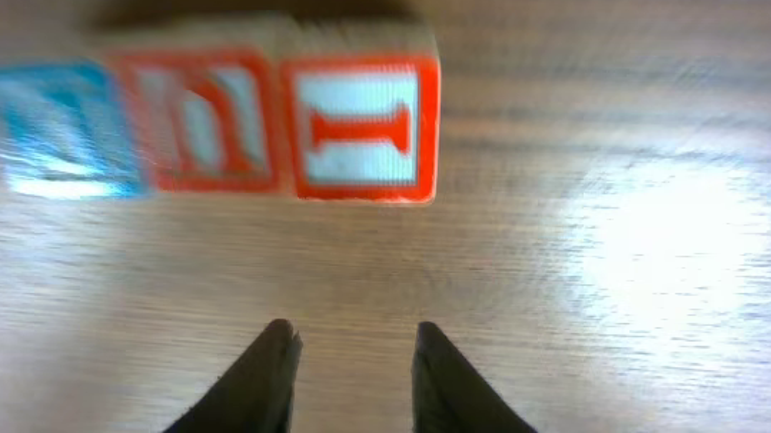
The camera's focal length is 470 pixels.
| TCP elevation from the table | 2 in |
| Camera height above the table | 4 in |
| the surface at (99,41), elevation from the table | 0 in |
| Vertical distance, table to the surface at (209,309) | 0 in |
